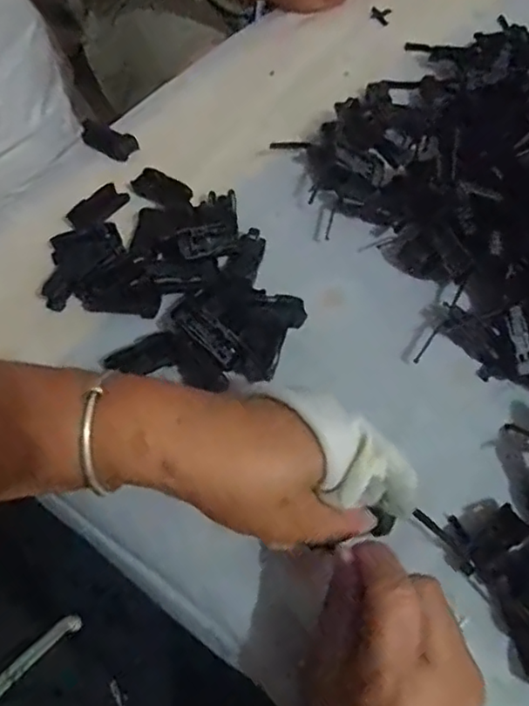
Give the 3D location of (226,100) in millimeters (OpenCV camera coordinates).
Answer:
(-33, -221, 526)

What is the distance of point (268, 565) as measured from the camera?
0.330m

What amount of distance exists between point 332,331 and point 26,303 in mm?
210

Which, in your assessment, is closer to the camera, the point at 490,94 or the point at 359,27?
the point at 490,94

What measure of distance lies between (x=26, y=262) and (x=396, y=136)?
1.018ft

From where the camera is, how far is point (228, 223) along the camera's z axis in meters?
0.448

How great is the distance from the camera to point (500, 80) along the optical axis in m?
0.505

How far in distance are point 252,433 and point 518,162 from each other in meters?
0.301

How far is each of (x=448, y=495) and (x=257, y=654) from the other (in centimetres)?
14.1

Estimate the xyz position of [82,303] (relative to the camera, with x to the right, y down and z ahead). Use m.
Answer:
(-0.124, -0.034, 0.416)

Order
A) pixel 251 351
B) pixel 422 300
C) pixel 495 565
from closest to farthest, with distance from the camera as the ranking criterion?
pixel 495 565 → pixel 251 351 → pixel 422 300

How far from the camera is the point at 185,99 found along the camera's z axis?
0.523m

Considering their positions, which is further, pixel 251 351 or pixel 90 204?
pixel 90 204

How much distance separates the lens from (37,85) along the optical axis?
3.209ft

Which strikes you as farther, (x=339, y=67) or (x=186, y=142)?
(x=339, y=67)

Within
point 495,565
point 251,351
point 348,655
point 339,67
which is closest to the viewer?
point 348,655

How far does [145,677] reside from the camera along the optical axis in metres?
0.407

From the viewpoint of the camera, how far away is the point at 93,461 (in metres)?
0.268

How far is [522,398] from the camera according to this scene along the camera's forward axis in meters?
0.397

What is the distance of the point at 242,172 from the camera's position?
1.611 ft

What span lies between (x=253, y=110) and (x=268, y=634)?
0.416m

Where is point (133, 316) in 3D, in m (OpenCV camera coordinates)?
(-0.089, -0.025, 0.414)

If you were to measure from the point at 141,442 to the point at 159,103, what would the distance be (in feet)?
1.205
